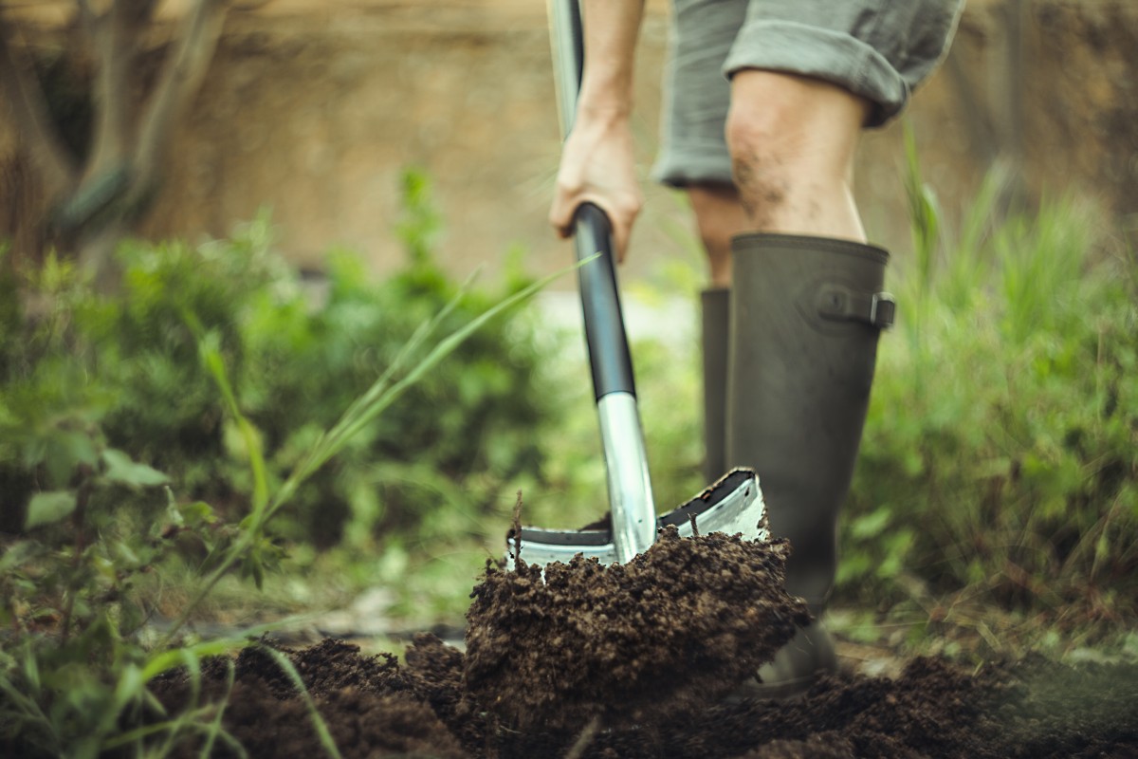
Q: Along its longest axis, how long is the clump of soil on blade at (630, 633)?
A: The overall length of the clump of soil on blade at (630, 633) works out to 235 millimeters.
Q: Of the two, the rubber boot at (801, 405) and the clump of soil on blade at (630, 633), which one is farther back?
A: Depth comparison of the rubber boot at (801, 405) and the clump of soil on blade at (630, 633): the farther is the rubber boot.
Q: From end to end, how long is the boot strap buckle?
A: The actual length of the boot strap buckle is close to 68 millimeters.
